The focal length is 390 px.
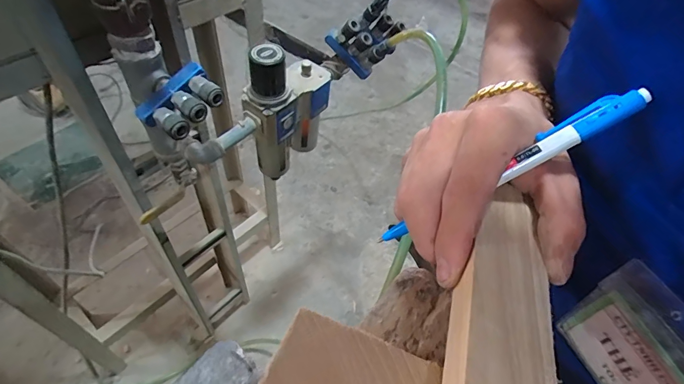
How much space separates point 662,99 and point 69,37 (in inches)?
23.69

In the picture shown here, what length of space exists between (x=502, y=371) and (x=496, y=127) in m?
0.104

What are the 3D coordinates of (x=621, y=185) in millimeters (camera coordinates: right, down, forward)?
(148, -4, 205)

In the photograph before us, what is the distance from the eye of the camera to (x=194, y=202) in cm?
118.3

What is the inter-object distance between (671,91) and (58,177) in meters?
1.773

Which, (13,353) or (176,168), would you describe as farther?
(13,353)

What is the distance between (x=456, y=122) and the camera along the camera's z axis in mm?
198

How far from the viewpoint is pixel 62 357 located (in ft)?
3.741

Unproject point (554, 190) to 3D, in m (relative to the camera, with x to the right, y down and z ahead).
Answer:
(0.102, -0.001, 0.187)

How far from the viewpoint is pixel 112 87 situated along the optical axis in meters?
1.902

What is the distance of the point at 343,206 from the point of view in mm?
1521

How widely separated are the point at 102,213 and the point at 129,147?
0.351m

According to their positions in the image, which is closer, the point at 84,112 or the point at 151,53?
the point at 151,53

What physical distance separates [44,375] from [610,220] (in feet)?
4.687

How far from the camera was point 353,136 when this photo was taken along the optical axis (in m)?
1.725

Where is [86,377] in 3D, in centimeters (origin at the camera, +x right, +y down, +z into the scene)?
(-72.8, 53.0, 110.3)

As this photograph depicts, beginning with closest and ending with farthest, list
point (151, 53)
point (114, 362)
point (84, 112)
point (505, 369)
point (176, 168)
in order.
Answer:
point (505, 369)
point (151, 53)
point (84, 112)
point (176, 168)
point (114, 362)

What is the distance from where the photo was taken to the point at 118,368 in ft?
3.502

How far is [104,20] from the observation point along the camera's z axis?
42.5cm

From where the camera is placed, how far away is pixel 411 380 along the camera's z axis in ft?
0.487

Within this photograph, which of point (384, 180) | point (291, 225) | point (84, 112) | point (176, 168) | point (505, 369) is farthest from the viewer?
point (384, 180)

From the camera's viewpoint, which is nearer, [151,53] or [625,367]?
[625,367]

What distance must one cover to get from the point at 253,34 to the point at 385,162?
0.973 meters
